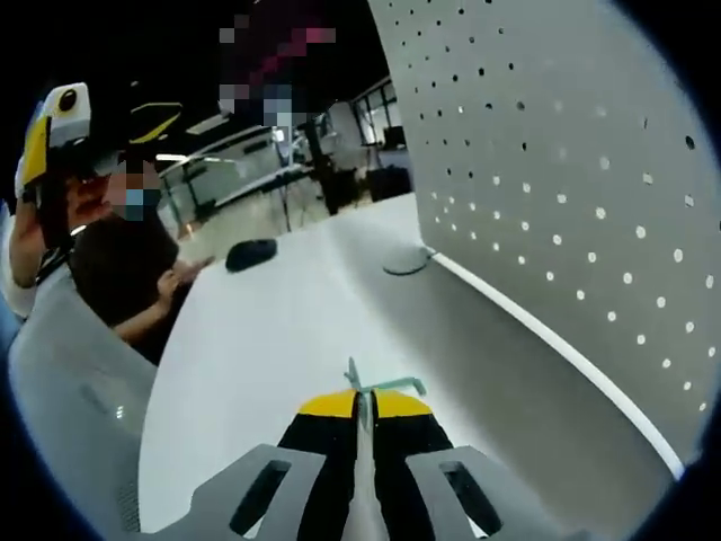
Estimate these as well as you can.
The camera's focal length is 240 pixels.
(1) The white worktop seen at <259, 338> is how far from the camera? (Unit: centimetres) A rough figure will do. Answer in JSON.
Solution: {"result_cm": 21}
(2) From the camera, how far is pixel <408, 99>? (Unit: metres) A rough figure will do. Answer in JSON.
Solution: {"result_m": 0.17}
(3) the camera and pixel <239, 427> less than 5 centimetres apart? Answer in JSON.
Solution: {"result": false}
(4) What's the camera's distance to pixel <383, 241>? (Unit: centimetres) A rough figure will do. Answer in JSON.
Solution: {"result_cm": 32}
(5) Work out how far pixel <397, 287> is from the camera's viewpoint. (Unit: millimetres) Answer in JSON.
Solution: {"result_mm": 229}
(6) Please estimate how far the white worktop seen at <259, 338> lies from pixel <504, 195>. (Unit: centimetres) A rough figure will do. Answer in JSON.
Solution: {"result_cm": 24}
